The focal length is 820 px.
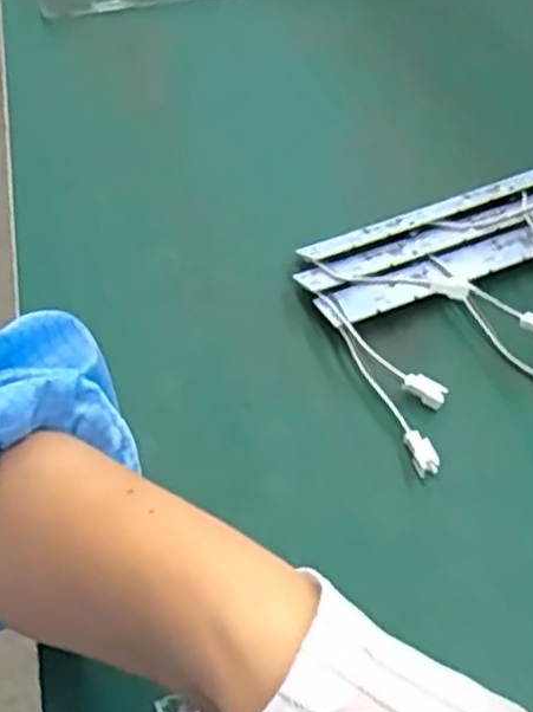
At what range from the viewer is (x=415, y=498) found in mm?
348

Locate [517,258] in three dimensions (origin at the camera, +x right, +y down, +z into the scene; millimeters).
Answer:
(130, -51, 424)

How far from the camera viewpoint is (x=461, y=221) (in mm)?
437

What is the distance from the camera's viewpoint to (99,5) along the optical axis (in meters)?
0.600

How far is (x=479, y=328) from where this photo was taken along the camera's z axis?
39.5cm

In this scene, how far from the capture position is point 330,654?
0.201m

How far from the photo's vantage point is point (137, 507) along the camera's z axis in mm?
242

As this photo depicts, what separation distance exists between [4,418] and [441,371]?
0.213 metres

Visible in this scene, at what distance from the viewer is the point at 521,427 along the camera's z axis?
37.2cm

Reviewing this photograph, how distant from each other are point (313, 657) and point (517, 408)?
0.212 m

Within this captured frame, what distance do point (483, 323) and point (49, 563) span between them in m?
0.239

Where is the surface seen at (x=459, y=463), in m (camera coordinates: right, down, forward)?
(0.083, 0.046, 0.359)

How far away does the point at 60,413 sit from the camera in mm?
273

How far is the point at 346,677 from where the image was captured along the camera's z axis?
0.199 meters

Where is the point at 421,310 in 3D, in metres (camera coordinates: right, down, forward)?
(0.075, -0.023, 0.401)
